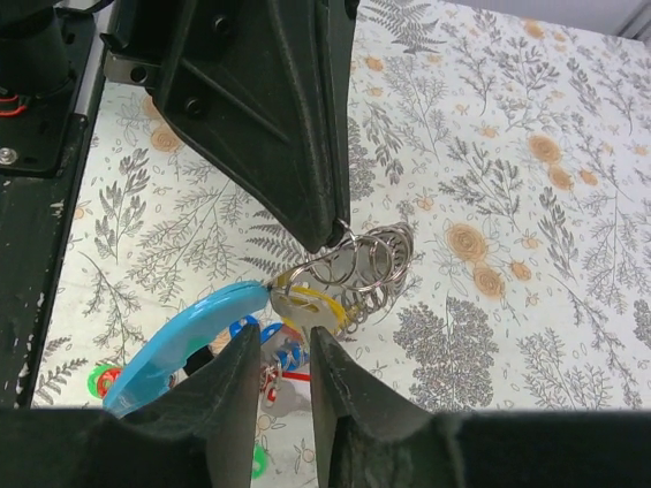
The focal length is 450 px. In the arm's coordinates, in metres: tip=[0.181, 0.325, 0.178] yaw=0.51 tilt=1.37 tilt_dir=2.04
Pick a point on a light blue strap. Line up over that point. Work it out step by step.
Light blue strap: at (196, 327)
Where the gripper would land: (236, 429)
Error right in the image ≈ -0.029 m
Error up in the image ≈ 0.004 m
Image right, in the arm's axes = (cos(yaw), sin(yaw)) = (cos(0.51), sin(0.51)) = (0.873, 0.488)
Image up, in the arm's axes = (-sin(yaw), cos(yaw)) = (-0.488, 0.873)
Move = error right × image right + error up × image up = -0.029 × (0.873, 0.488) + 0.004 × (-0.488, 0.873) = (-0.027, -0.011) m
Goal = tip + move = (0.181, 0.325) + (-0.027, -0.011) = (0.154, 0.314) m
Distance to move = √((-0.027)² + (-0.011)²) = 0.029 m
Lined up before the move (within 0.02 m)? 0.029 ≥ 0.02, so no
